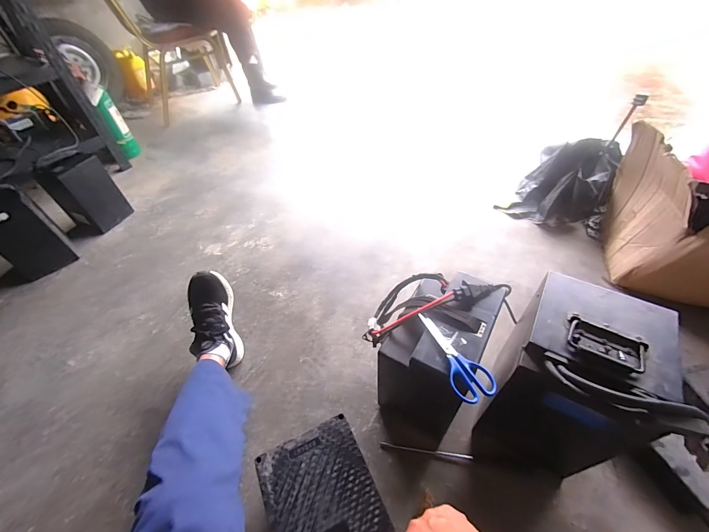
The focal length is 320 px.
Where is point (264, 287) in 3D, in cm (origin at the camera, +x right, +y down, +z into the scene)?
(-29.2, 6.9, 103.9)

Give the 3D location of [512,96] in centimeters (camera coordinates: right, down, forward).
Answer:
(113.0, -121.0, 228.0)

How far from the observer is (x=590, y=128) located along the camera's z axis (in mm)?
1657

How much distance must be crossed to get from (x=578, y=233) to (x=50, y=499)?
1.59 m

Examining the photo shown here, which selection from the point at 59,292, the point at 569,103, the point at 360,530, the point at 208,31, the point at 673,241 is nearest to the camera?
the point at 360,530

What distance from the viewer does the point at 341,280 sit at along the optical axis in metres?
1.03

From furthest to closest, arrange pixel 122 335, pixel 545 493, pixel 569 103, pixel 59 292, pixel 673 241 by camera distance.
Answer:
1. pixel 569 103
2. pixel 59 292
3. pixel 122 335
4. pixel 673 241
5. pixel 545 493

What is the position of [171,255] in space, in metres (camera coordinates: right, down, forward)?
(-0.652, -0.037, 1.142)

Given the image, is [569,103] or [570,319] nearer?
[570,319]

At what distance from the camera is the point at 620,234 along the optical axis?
957mm

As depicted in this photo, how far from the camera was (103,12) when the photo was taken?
179.1cm

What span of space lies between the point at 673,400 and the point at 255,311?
909 mm

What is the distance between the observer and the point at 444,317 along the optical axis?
0.57 meters

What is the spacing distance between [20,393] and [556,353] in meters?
1.25

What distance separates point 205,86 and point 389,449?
2.41 meters

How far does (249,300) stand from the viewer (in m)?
1.00

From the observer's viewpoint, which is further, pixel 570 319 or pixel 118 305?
pixel 118 305

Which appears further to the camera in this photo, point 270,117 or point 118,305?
point 270,117

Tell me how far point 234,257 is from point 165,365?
1.349 ft

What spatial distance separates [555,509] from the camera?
0.61 metres

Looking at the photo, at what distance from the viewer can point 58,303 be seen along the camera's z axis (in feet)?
3.41

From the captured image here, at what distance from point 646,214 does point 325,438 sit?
39.59 inches

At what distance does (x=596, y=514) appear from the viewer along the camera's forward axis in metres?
0.60
